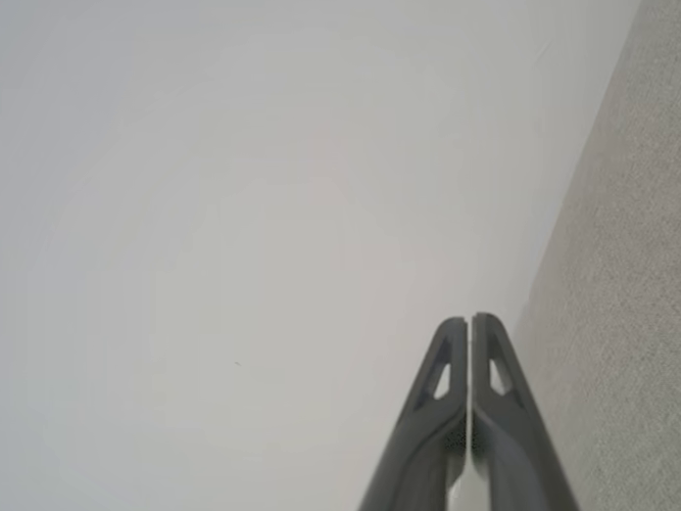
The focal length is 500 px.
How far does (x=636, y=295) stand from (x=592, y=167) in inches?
4.91

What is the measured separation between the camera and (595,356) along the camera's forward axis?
26.8 cm

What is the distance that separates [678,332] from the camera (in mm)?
195

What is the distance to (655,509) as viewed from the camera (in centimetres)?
19.4

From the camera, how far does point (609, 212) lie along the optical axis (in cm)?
28.2

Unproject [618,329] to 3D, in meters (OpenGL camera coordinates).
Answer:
(0.148, -0.041, -0.247)

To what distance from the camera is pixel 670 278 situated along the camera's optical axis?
205mm

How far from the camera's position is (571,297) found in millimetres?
320

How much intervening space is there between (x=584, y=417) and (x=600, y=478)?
37mm

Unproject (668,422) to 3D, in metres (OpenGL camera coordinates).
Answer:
(0.139, -0.073, -0.193)

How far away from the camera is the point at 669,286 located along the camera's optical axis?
8.10 inches

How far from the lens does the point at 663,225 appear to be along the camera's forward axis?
219mm

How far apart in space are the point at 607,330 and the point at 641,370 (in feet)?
0.14

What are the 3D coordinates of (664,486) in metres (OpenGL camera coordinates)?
(0.136, -0.100, -0.191)

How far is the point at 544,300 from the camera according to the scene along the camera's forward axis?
0.37 m
